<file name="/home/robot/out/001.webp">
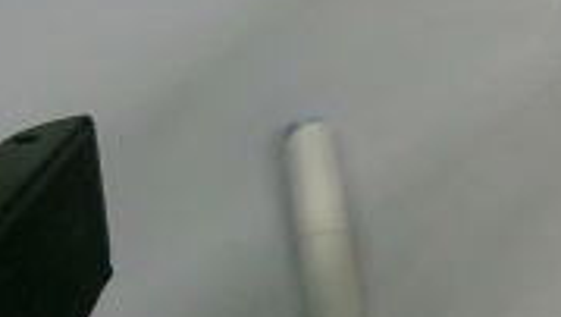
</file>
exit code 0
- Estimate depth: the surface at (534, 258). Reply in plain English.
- 164 mm.
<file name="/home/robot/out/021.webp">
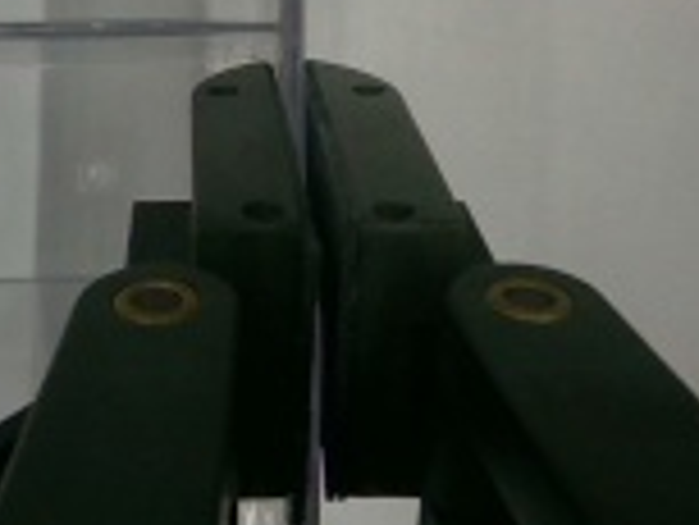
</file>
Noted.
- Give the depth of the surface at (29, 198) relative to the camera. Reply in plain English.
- The surface at (29, 198) sits about 189 mm away.
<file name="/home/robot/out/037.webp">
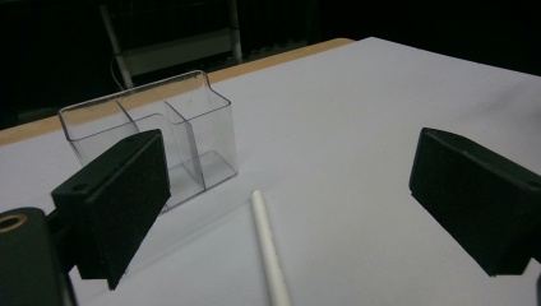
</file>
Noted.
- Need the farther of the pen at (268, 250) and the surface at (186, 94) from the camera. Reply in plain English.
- The surface at (186, 94) is further.
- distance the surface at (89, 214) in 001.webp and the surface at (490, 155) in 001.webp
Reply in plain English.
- Approximately 109 mm.
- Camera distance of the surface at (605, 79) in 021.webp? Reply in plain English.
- Looks like 212 mm.
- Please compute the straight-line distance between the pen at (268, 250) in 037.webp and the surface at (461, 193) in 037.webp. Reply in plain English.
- About 168 mm, straight-line.
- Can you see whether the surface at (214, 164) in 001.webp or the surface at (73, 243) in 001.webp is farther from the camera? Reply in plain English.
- My answer is the surface at (214, 164) in 001.webp.
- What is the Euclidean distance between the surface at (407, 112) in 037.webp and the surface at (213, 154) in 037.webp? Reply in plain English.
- Around 296 mm, point to point.
